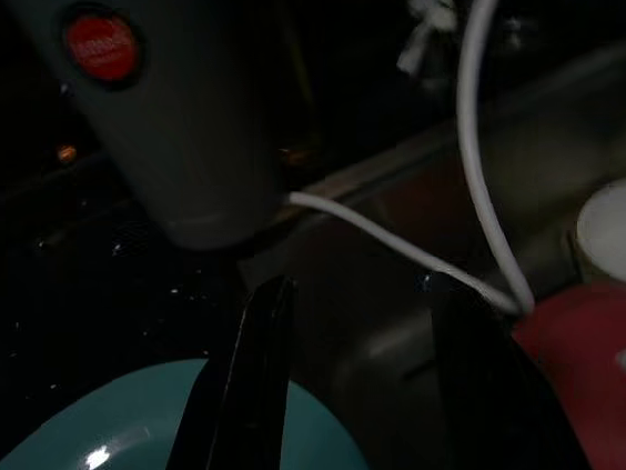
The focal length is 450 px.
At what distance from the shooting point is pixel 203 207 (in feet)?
1.070

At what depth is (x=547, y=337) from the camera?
1.267 ft

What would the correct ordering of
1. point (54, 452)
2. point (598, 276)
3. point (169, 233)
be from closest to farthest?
point (54, 452) → point (169, 233) → point (598, 276)

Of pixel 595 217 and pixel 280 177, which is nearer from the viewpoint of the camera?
pixel 280 177

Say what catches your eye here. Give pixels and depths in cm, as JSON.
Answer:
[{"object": "teal plate", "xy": [158, 449], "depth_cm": 22.3}]

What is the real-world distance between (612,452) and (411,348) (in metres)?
0.196

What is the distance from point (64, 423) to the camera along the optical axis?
0.224 metres

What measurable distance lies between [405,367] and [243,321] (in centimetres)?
40.6

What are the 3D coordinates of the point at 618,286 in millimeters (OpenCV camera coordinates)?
(276, 46, 397)

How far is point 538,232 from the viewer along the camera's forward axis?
1.613 ft

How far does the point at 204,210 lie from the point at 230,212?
0.018 m

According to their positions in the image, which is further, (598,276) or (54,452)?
(598,276)

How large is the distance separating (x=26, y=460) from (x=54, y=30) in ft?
0.710

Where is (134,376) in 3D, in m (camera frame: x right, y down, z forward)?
(-0.089, 0.071, 0.231)

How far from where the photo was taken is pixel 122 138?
0.955 feet

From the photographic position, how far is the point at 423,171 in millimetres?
408

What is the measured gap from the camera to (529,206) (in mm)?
468

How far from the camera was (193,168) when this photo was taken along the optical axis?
307 mm
